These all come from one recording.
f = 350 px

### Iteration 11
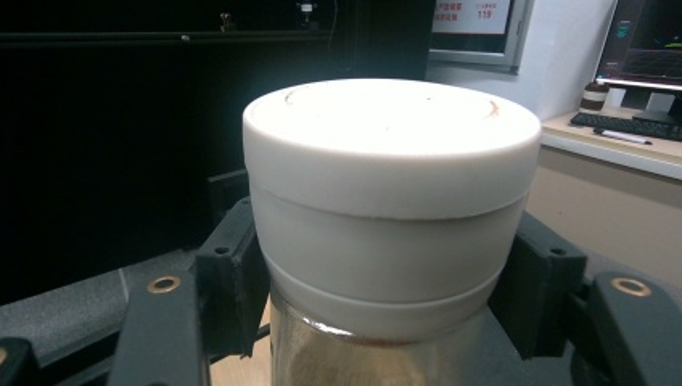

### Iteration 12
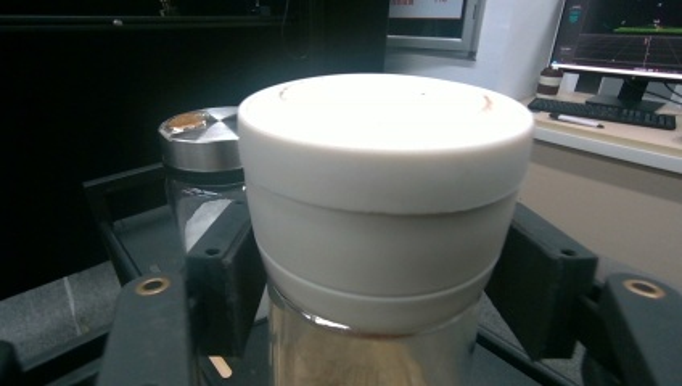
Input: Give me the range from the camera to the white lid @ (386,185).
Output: Roughly 0.053m.
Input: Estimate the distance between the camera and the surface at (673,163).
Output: 0.829m.
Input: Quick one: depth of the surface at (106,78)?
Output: 1.052m or so.
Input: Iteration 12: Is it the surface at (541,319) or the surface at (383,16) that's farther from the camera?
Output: The surface at (383,16).
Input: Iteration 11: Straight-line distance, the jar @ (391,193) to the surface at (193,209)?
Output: Roughly 1.503m in a straight line.
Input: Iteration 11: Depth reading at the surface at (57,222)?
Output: Looks like 1.180m.
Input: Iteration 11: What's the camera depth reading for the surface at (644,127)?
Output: 1.023m or so.
